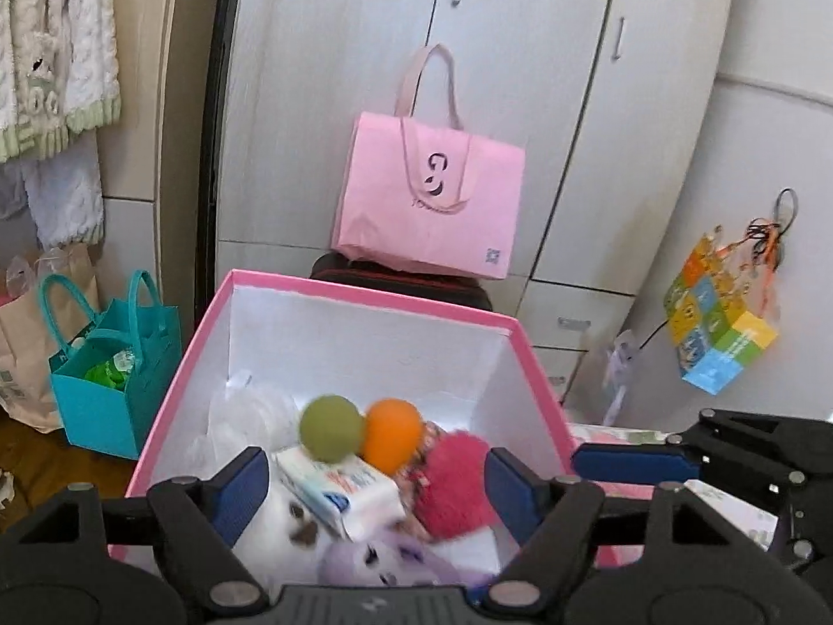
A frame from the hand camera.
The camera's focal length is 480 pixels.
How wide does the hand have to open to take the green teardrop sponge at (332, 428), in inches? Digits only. 1.5
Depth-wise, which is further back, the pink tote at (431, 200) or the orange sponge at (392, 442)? pink tote
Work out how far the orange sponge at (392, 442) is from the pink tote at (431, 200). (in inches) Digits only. 23.8
